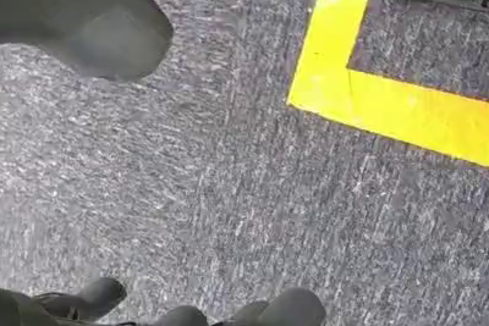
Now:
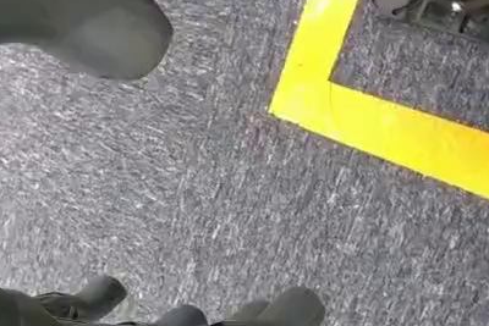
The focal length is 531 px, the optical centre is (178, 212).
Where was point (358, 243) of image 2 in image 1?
[387, 231]
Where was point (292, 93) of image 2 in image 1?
[310, 82]
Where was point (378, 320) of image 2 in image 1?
[412, 309]
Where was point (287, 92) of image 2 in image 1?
[305, 82]
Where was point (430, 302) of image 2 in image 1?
[467, 288]
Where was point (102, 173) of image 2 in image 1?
[119, 176]
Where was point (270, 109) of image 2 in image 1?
[289, 100]
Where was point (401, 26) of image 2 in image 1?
[420, 5]
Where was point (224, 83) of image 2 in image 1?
[239, 77]
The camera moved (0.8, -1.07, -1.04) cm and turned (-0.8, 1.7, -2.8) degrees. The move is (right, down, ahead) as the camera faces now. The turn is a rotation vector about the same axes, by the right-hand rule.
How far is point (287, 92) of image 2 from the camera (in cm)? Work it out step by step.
Match in image 1: (305, 82)
Lens distortion: small
Without the rotation = (305, 82) rotated by (0.8, -1.7, 2.8) degrees = (295, 81)
Shift in y = 81 − 92 = -11 px
Pixels from centre = 81 − 212 = -131 px
Depth = (focal length × move down − pixels from centre × move ahead) / shift = (531 × (-1.07) − (-131) × (-1.04)) / (-11) = (-568.17 − 136.24) / (-11) = -704.41 / (-11) = 64.0 cm
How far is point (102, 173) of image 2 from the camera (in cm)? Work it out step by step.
Match in image 1: (119, 176)
Lens distortion: small
Without the rotation = (119, 176) rotated by (0.8, -1.7, 2.8) degrees = (105, 165)
Shift in y = 165 − 173 = -8 px, too small to triangulate
Depth ≈ 80.7 cm
